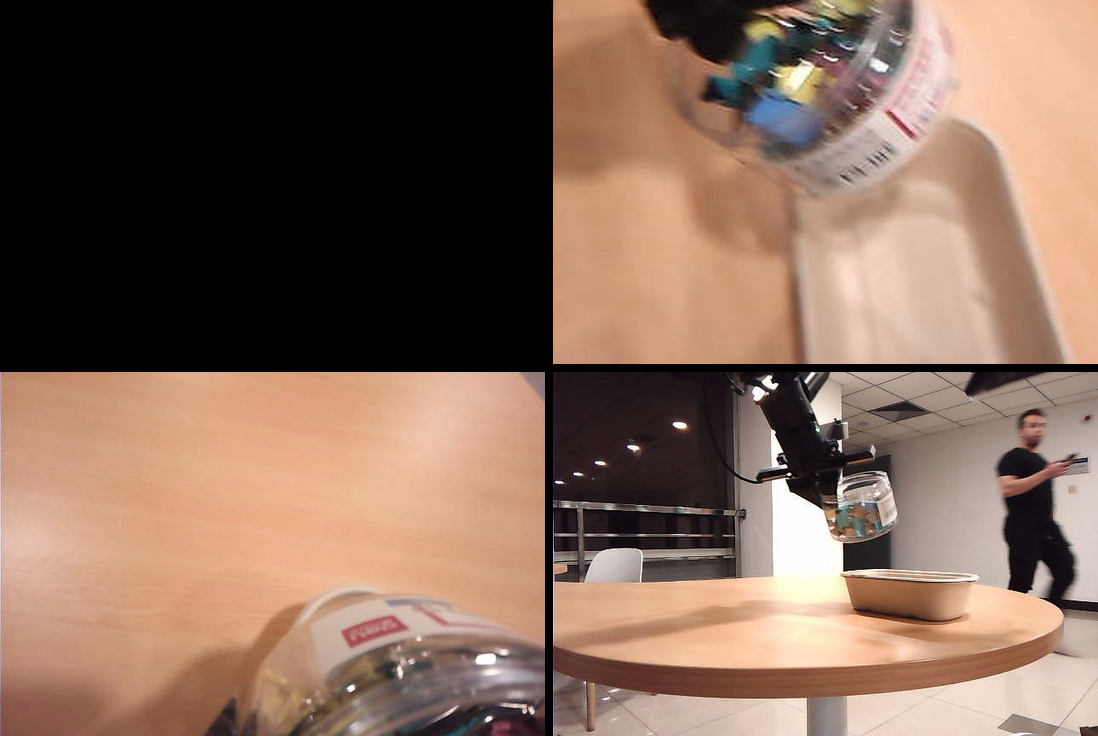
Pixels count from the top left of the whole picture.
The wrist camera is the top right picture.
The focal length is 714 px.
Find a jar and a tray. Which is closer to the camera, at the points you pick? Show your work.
Jar: pixel (830, 82), depth ≈ 26.6 cm
Tray: pixel (933, 326), depth ≈ 37.1 cm
Compare the depths: 26.6 < 37.1
Answer: jar
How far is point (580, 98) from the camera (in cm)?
46.7
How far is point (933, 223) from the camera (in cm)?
40.6
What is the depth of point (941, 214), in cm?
40.8
